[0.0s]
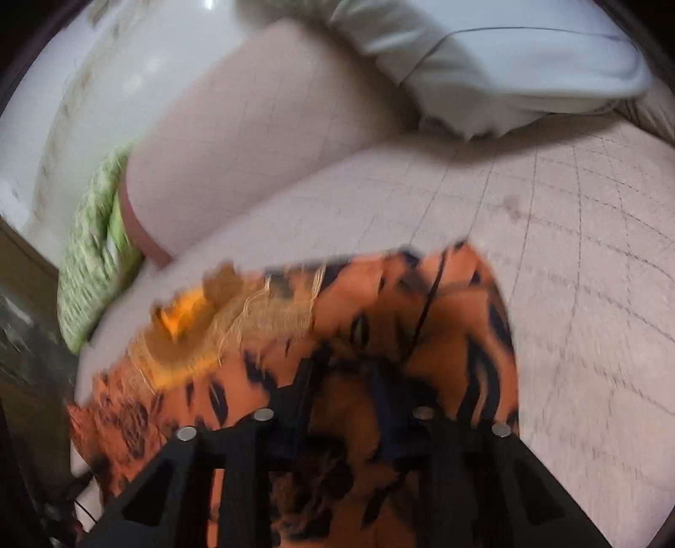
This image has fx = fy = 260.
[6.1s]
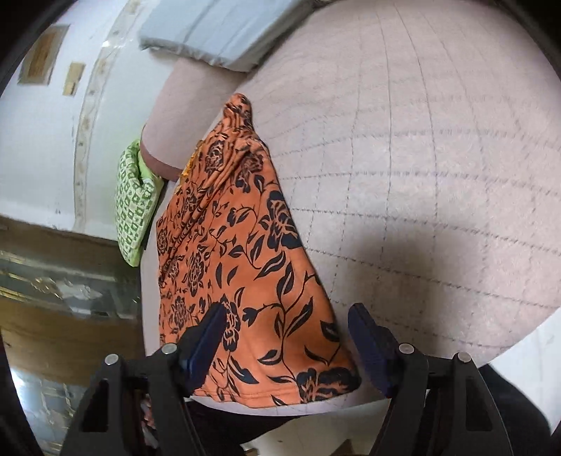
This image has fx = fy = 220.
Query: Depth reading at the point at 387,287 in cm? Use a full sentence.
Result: The range from the camera to the point at 387,287 is 11.6 centimeters.
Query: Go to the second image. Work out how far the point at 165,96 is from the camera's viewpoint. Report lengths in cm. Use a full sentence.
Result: The point at 165,96 is at a depth of 49.0 centimeters.
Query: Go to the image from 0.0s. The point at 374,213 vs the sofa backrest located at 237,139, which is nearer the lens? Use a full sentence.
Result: Of the two, the point at 374,213 and the sofa backrest located at 237,139, the one nearest the camera is the point at 374,213.
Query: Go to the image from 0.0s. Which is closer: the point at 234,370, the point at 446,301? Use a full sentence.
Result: Between the point at 234,370 and the point at 446,301, the lens is nearest to the point at 446,301.
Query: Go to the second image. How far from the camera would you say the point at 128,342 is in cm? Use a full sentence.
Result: Measured from the camera, the point at 128,342 is 97.3 centimeters away.
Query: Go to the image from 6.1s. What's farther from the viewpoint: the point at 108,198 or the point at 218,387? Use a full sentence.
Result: Depth comparison of the point at 108,198 and the point at 218,387: the farther is the point at 108,198.
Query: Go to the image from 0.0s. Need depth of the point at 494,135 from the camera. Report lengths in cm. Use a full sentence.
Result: The camera depth at the point at 494,135 is 14.6 centimeters.
